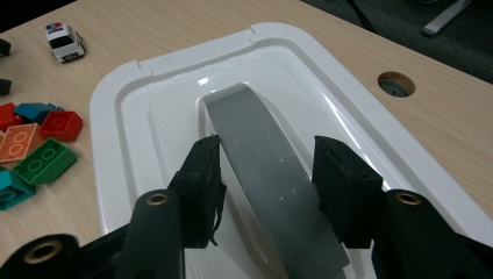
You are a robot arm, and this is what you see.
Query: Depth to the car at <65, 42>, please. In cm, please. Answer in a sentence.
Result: The car at <65, 42> appears at a camera distance of 37.0 centimeters.
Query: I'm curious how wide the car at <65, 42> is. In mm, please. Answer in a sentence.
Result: The real width of the car at <65, 42> is roughly 43 millimeters.
